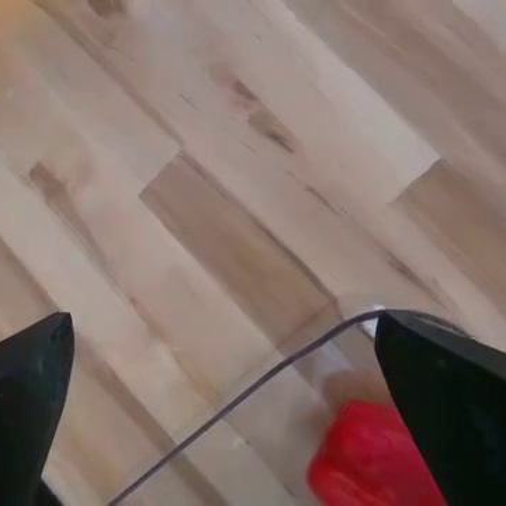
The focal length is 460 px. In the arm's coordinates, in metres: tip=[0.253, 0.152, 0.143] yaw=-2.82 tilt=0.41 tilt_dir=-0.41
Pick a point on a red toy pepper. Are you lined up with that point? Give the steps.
Red toy pepper: at (368, 471)
Spot straight below the gripper: (294, 264)
Error right in the picture ≈ 0.040 m
Error up in the picture ≈ -0.087 m
Picture right, in the arm's axes = (cos(yaw), sin(yaw)) = (cos(-2.82), sin(-2.82)) = (-0.949, -0.316)
Picture up, in the arm's axes = (-sin(yaw), cos(yaw)) = (0.316, -0.949)
Move = error right × picture right + error up × picture up = 0.040 × (-0.949, -0.316) + (-0.087) × (0.316, -0.949) = (-0.065, 0.070) m
Goal = tip + move = (0.253, 0.152) + (-0.065, 0.070) = (0.188, 0.222) m
Distance to move = √((-0.065)² + 0.070²) = 0.096 m
Lined up (within 0.02 m)? 0.096 ≥ 0.02, so no
